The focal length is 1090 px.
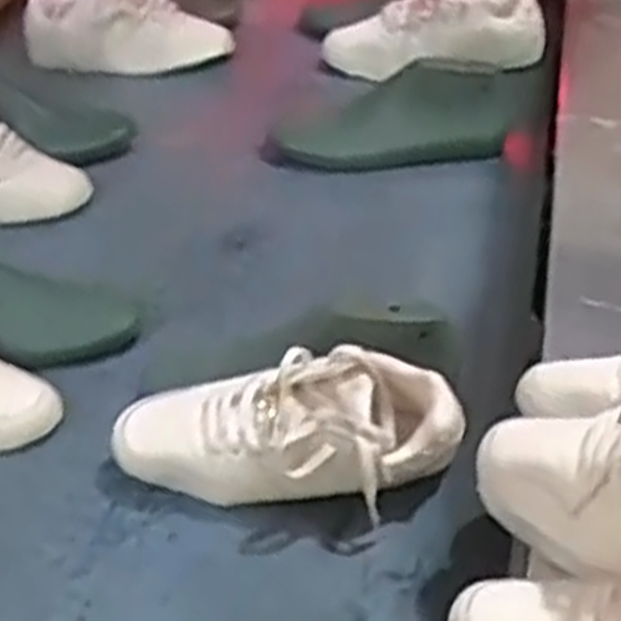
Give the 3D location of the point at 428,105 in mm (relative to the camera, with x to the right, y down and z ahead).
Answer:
(121, -211, 1138)

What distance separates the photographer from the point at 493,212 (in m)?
1.16

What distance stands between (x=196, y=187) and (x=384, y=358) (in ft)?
1.38

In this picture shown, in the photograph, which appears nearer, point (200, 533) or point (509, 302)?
point (200, 533)

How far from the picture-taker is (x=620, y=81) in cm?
143.6

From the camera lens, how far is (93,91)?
124.4cm

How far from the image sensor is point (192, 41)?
1294 mm

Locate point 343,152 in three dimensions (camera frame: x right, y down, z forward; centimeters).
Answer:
(3.4, -16.5, 115.0)

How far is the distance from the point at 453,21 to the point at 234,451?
0.67 metres

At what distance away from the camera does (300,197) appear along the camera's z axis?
1.10 meters

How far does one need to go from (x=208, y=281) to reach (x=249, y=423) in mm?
296

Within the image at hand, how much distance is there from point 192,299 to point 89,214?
0.17 meters

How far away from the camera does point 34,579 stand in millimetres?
776

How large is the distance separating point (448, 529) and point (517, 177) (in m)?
0.51

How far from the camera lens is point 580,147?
1.11 metres

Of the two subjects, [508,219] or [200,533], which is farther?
[508,219]

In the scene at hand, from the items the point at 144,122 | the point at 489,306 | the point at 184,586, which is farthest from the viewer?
the point at 144,122

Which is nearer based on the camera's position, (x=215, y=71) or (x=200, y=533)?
(x=200, y=533)

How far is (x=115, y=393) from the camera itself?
904 mm

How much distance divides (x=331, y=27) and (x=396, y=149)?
266 mm

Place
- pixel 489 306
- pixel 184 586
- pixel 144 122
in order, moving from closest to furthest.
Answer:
pixel 184 586 < pixel 489 306 < pixel 144 122

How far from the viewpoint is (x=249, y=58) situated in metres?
1.38

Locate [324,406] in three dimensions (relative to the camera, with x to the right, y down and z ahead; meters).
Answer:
(0.010, 0.069, 0.786)
